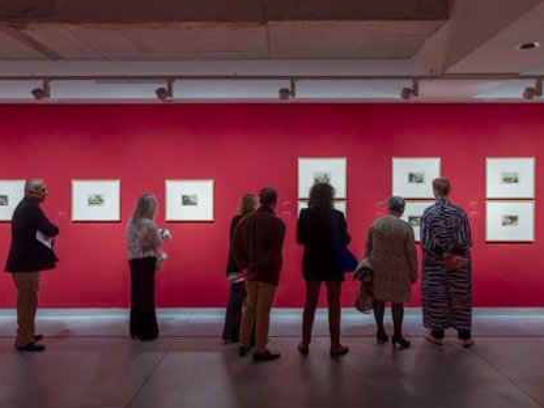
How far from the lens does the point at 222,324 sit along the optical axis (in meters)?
6.96

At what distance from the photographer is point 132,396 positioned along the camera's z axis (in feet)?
14.6

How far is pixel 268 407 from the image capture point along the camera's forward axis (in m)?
4.14

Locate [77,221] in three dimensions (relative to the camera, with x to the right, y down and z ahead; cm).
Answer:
(-280, 25, 744)

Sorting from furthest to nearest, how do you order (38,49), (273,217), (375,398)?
(38,49) → (273,217) → (375,398)

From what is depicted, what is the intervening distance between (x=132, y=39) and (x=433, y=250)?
14.0ft

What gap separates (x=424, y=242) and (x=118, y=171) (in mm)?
4439

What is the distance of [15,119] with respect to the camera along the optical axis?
744 cm

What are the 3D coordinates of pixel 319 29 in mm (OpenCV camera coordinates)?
(517, -1881, 5279)

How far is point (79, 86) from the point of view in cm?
702

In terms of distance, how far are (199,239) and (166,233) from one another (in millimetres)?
1029

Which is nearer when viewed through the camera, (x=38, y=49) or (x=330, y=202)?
(x=330, y=202)

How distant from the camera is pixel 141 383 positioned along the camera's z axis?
15.5 ft

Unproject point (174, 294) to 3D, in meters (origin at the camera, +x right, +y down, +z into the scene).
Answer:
(-1.41, 1.32, 7.43)

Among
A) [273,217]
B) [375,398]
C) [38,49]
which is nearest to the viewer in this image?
[375,398]

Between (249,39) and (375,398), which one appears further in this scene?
(249,39)

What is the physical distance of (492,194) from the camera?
711 centimetres

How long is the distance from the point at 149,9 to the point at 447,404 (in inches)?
171

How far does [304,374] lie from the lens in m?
4.87

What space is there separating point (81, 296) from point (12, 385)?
2.75 metres

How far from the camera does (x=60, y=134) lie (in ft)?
24.3

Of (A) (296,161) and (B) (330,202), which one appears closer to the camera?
(B) (330,202)

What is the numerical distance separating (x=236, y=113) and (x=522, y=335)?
485 centimetres
